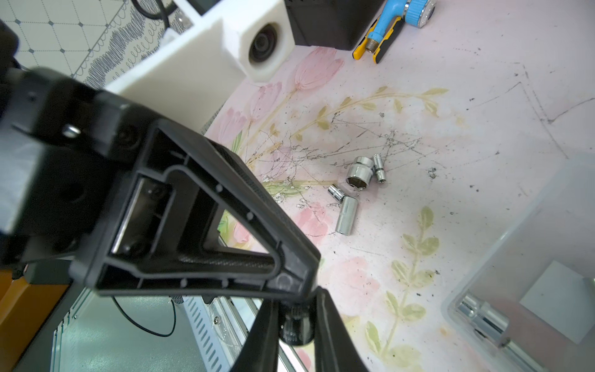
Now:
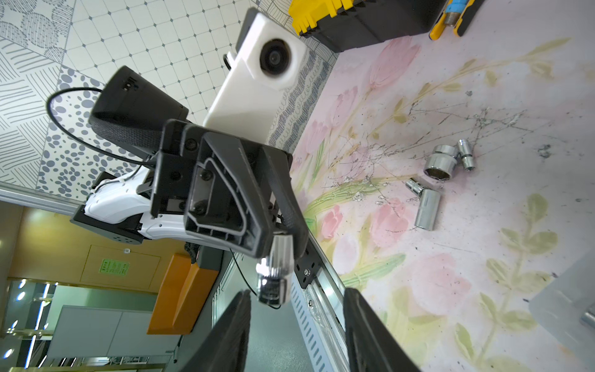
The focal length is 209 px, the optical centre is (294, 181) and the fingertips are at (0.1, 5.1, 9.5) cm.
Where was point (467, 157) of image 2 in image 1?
[380, 171]
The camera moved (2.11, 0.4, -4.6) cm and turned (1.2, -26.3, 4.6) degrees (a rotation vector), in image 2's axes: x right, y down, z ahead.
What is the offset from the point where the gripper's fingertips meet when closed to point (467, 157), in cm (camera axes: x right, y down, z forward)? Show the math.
Same point in image 1: (380, 171)
Lens distortion: small
With the camera's turn undone = (380, 171) rotated by (-1.2, 26.3, -4.6) degrees = (530, 158)
Shift in x = 530 − 467 = 63 px
Pixels from centre = 530 − 294 = 236 px
Depth = (focal length × move right − pixels from centre × move ahead) / shift = (209 × 2.11 − 236 × (-4.6)) / 63 = (440.99 − (-1085.6)) / 63 = 1526.59 / 63 = 24.2 cm
Right of the camera ≈ 20.1 cm
Down from the camera ≈ -2.6 cm
From the fingertips = (right, down, depth) − fingertips = (20.1, -2.6, 24.2) − (0.1, 5.1, 9.5) = (20.0, -7.7, 14.7) cm
Between the fingers? no
